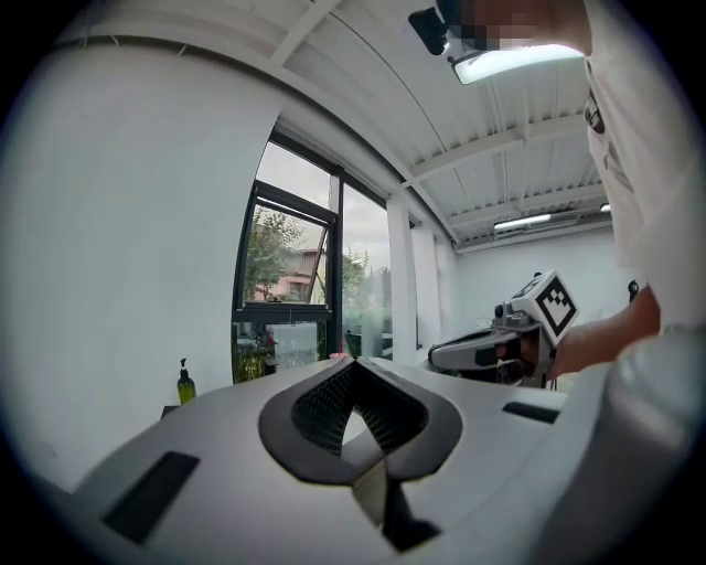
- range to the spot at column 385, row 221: 2.3 metres.
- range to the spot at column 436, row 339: 2.4 metres.
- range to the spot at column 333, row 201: 1.5 metres.
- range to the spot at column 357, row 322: 1.7 metres.
